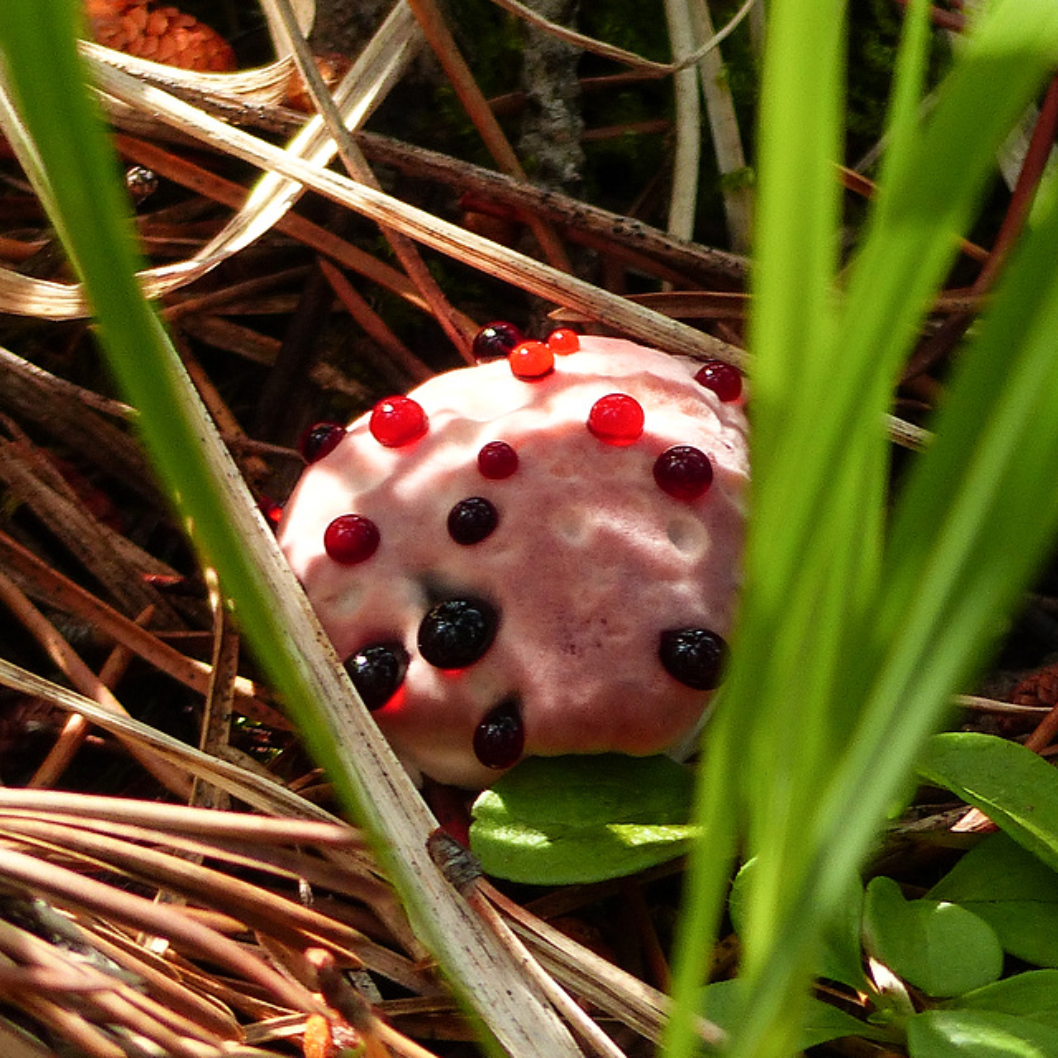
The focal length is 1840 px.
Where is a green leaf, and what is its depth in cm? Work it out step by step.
Pixel: (582, 819)
Endpoints: (470, 835), (690, 802)
Apparent size = sqrt((690 - 470)^2 + (835 - 802)^2) = 222 px
Real size ≈ 1.3 cm
Distance = focal length * real size / apparent size = 1840 * 1.3 / 222 = 10.8 cm
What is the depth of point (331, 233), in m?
0.14
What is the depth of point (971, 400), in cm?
6.4
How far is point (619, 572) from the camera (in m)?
0.11
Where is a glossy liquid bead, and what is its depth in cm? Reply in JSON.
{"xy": [457, 632], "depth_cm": 10.5}
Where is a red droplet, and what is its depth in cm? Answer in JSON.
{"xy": [500, 736], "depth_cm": 10.4}
